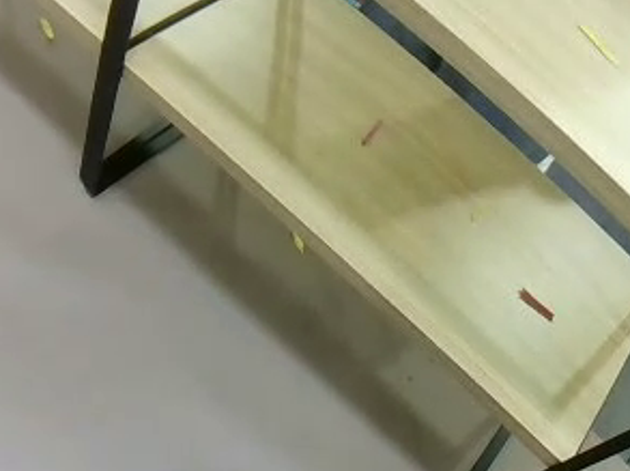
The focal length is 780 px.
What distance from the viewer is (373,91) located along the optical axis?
0.563 metres

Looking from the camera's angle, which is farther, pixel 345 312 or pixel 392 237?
pixel 345 312

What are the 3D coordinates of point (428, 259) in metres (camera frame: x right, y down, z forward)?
(0.074, 0.015, 0.499)

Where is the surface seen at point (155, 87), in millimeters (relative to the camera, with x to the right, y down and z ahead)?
(-104, -99, 500)

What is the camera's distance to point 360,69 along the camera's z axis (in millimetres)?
571

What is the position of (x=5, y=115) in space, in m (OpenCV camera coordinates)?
(-0.269, -0.109, 0.639)

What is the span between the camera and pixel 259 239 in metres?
0.659

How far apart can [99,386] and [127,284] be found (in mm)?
88

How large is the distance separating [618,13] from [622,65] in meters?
0.045

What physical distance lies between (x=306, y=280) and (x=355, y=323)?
2.17 inches

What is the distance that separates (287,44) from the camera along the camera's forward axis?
1.843 feet

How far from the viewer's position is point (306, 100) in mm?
536

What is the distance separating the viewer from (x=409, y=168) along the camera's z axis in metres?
0.535

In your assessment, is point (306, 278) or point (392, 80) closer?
point (392, 80)

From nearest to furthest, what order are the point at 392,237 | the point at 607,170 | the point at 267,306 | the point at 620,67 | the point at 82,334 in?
the point at 607,170, the point at 620,67, the point at 392,237, the point at 82,334, the point at 267,306

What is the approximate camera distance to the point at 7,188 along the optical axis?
60.6 cm

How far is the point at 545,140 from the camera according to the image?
13.28 inches

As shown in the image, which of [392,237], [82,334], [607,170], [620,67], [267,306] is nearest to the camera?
[607,170]

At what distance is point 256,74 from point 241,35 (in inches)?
1.51

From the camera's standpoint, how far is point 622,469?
66.4cm

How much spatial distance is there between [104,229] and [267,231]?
5.50 inches

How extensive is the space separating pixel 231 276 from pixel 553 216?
0.855 feet

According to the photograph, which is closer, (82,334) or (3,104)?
(82,334)
